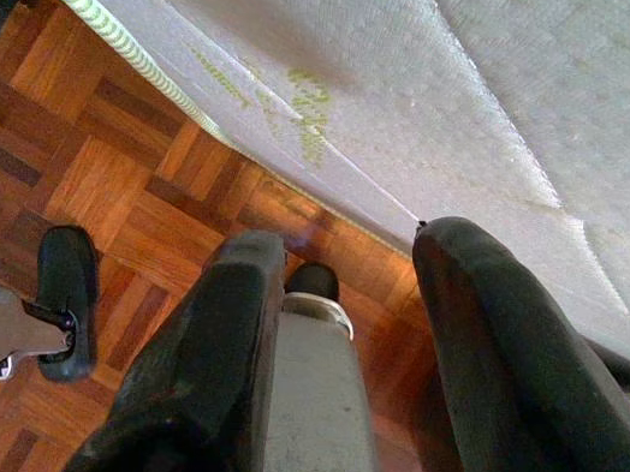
Q1. How far is the spot at 450,23 from me, looking through this camera?
A1. Relative to the camera, the spot at 450,23 sits at a depth of 3.5 inches.

Q2. Please verify whether the lens is less than 5 inches from the spot at 497,300. (yes/no)
A2. yes

Q3. Need the closer of the spot at 150,306 and the spot at 527,52 to the camera.
A3. Out of the spot at 150,306 and the spot at 527,52, closest to the camera is the spot at 527,52.

Q4. depth check: the spot at 575,61 vs the spot at 34,82, which is farther
A4. Of the spot at 575,61 and the spot at 34,82, the more remote from the camera is the spot at 34,82.

Q5. How far does the spot at 527,52 sit from the spot at 575,61?
A5. The distance from the spot at 575,61 to the spot at 527,52 is 0.3 inches.

